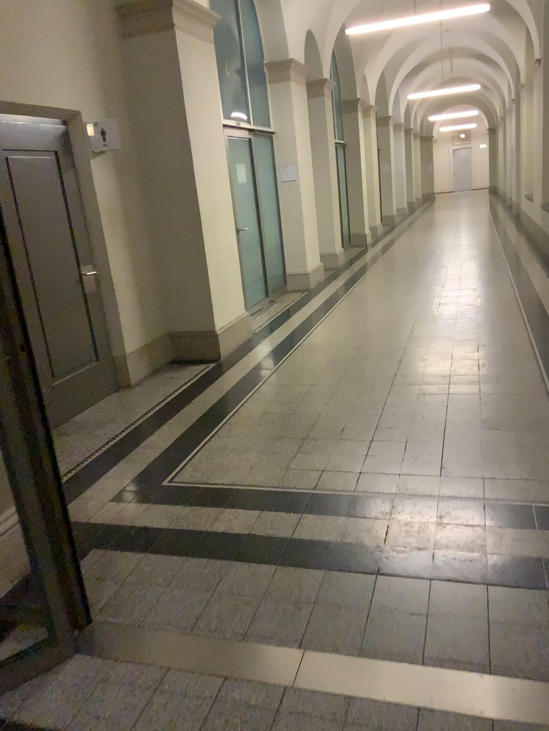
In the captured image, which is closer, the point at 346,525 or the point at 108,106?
the point at 346,525

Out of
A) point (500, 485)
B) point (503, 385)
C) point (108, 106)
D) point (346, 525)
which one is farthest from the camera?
point (108, 106)

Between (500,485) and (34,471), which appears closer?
(34,471)

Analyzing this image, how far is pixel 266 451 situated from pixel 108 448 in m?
1.02

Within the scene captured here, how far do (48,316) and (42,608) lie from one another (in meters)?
2.50

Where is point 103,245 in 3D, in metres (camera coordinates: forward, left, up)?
(4.79, 1.34, 0.88)

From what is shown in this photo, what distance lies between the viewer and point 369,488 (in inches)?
118

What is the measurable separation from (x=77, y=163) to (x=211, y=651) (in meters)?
3.63

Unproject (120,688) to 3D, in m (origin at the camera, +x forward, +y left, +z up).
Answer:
(1.94, 0.49, -1.05)

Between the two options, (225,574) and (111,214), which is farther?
(111,214)

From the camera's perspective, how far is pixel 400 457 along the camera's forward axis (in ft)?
10.8

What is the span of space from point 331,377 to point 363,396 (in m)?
0.53

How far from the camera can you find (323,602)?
87.5 inches

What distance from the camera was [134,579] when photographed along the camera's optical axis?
2471 millimetres

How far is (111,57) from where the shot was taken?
194 inches

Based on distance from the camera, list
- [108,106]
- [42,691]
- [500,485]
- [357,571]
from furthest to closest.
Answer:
1. [108,106]
2. [500,485]
3. [357,571]
4. [42,691]

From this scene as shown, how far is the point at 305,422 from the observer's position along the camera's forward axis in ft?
12.9

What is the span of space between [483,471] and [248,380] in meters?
2.26

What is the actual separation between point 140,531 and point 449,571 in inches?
54.4

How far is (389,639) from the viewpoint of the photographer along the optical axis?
2.01 meters

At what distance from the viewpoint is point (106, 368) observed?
4934 mm

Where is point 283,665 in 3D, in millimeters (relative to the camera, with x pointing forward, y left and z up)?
(1957, -32, -990)

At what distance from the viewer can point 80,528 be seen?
2889mm
